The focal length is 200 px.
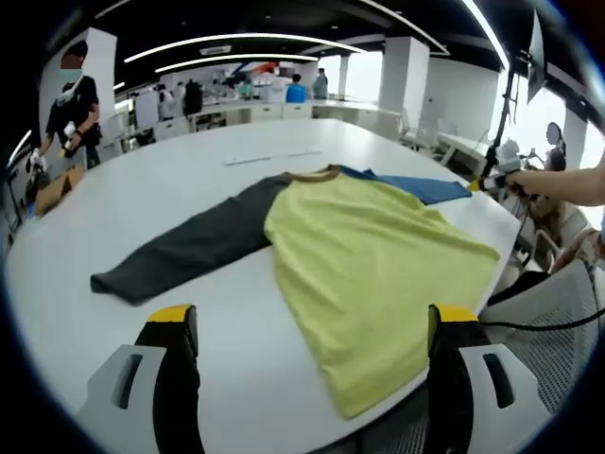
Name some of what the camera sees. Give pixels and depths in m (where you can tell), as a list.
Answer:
- blue sleeve (421,186): 0.446 m
- white table (113,189)
- person (71,109)
- pale strip (269,156): 0.528 m
- mesh chair (559,335)

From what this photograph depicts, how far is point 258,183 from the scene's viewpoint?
15.02 inches

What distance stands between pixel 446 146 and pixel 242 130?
217.9 centimetres

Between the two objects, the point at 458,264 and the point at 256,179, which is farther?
the point at 256,179

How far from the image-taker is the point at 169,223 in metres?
0.280

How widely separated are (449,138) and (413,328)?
2.330m

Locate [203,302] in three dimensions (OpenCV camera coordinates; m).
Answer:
(-0.117, 0.086, 0.184)

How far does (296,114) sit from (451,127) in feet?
7.289

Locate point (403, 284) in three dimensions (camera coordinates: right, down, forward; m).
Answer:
(0.112, 0.074, 0.218)

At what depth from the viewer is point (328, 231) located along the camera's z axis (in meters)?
0.287

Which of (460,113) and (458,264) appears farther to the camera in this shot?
(460,113)

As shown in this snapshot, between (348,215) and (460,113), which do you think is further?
(460,113)

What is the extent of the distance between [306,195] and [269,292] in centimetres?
20.0

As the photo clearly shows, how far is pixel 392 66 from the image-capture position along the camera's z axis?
3.123 meters

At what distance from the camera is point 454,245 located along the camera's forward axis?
275 millimetres

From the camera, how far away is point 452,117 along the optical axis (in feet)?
10.957

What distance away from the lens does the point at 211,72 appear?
14.391 feet

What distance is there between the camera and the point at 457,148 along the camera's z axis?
65.28 inches
